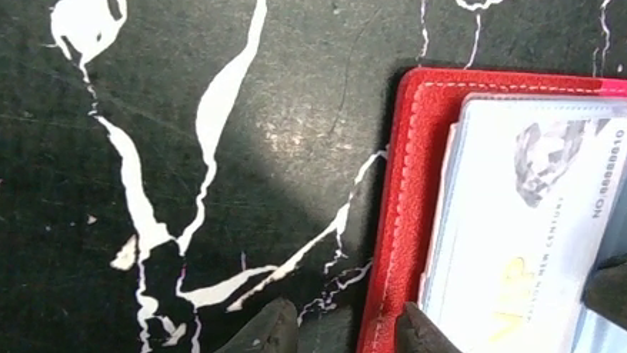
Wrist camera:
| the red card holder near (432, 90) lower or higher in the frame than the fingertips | higher |
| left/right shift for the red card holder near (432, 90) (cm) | 2 to the right |
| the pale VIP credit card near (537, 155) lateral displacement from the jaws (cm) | 5 to the right |
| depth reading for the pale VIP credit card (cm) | 15 |
